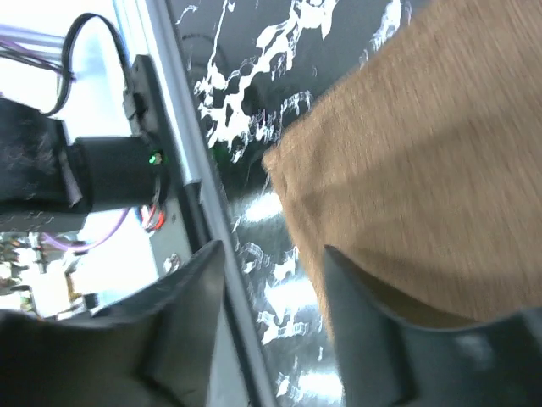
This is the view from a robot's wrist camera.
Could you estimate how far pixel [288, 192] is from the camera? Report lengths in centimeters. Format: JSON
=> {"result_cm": 17.9}
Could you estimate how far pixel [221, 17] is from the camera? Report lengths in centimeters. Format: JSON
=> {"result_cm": 20.2}
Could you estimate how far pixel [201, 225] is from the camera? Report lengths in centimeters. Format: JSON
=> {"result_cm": 26.3}
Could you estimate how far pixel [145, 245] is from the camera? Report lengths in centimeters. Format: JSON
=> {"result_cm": 36.6}
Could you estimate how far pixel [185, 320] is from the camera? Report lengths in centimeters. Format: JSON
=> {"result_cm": 8.3}
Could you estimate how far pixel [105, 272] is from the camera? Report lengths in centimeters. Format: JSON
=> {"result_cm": 54.5}
